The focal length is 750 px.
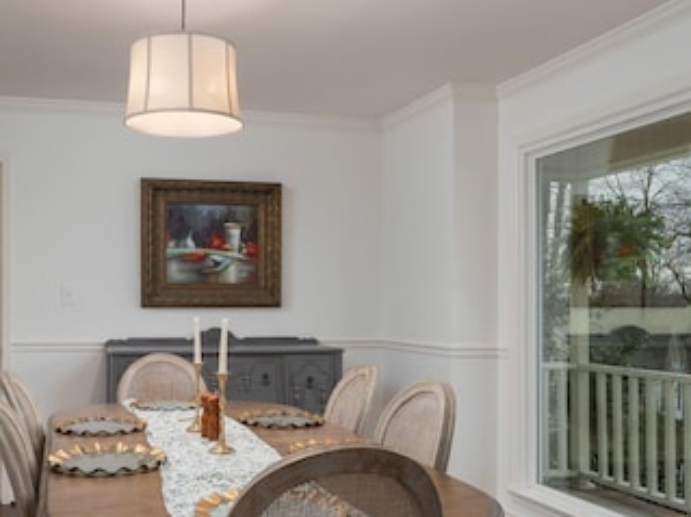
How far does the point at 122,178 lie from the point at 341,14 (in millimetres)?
1913

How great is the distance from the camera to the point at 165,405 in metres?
3.10

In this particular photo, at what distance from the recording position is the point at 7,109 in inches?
167

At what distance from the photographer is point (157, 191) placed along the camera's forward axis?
4.52 meters

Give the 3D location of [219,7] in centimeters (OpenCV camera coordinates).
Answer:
(-52, -102, 308)

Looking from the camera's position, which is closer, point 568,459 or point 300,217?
point 568,459

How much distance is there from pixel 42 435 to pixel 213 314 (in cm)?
218

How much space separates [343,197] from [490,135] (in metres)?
1.05

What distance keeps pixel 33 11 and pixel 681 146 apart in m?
2.77

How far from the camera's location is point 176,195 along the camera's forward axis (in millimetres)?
4563

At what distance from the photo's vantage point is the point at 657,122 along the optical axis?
3.54 m

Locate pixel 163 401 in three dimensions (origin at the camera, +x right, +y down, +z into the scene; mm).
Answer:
(-838, 658, 3338)

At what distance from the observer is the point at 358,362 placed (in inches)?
197

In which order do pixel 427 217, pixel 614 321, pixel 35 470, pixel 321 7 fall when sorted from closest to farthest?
pixel 35 470 → pixel 321 7 → pixel 614 321 → pixel 427 217

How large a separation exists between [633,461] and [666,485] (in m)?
0.21

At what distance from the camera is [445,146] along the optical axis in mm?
4453

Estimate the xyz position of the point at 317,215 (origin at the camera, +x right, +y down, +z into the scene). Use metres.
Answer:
(-0.20, -0.28, 4.96)

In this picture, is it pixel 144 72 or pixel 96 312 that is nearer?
pixel 144 72

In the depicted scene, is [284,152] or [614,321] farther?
[284,152]

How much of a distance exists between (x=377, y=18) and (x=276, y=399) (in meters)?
2.15

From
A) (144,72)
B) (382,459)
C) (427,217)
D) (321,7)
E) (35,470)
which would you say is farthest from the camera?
(427,217)

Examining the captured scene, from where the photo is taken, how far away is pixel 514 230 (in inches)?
171

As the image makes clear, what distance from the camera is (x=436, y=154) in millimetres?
4540
